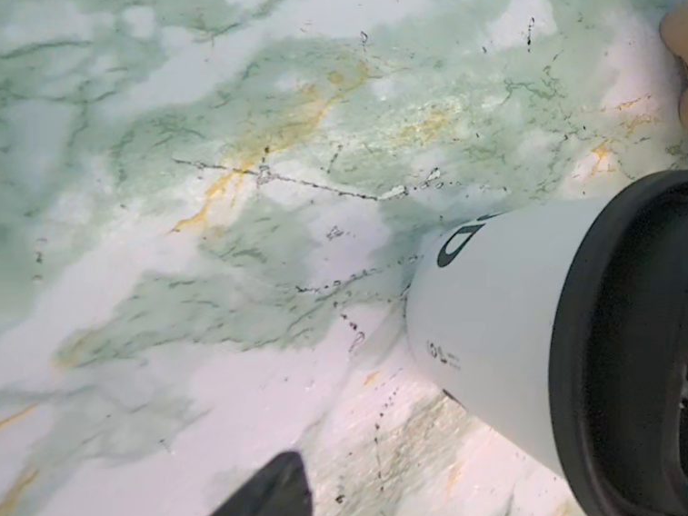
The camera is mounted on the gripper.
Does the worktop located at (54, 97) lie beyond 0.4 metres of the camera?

No

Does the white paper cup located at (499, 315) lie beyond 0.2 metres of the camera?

No

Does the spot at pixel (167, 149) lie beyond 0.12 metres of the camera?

Yes

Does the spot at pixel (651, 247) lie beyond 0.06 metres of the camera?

Yes

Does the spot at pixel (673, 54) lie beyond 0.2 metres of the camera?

Yes

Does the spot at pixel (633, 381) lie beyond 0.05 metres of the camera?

Yes

